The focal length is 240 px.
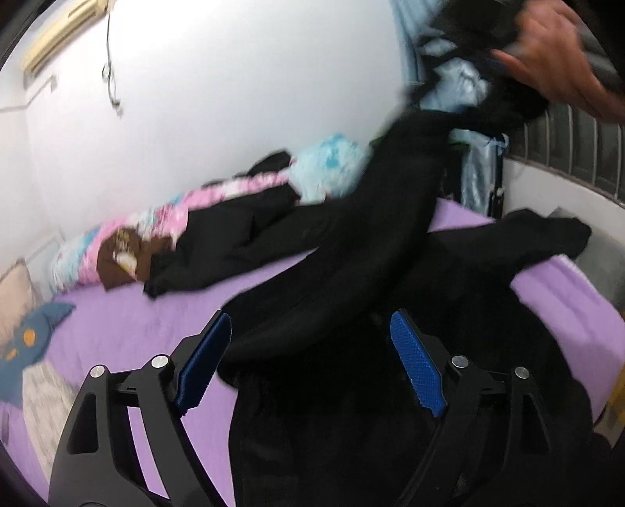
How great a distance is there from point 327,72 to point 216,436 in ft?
4.870

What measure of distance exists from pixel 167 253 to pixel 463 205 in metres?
1.334

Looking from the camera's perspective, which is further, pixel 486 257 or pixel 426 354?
pixel 486 257

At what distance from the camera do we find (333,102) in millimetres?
1125

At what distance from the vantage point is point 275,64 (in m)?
0.959

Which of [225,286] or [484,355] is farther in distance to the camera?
[225,286]

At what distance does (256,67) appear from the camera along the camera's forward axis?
952mm

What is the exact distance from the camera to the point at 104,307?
0.693 metres

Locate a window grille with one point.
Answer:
(578,148)

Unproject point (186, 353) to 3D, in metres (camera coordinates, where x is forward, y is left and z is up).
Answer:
(0.078, 0.046, -0.037)

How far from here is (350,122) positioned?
3.929ft

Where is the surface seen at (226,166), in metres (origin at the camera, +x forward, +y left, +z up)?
(1.188, 0.439, 0.472)

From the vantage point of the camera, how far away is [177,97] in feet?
3.074

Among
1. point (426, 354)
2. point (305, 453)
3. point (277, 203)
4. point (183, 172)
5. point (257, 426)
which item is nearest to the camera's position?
point (426, 354)

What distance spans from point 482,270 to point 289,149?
1120 mm

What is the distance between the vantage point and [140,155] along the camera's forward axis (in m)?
1.025

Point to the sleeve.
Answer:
(351, 265)

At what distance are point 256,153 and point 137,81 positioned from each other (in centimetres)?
87.2

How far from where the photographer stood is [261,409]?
30.3cm
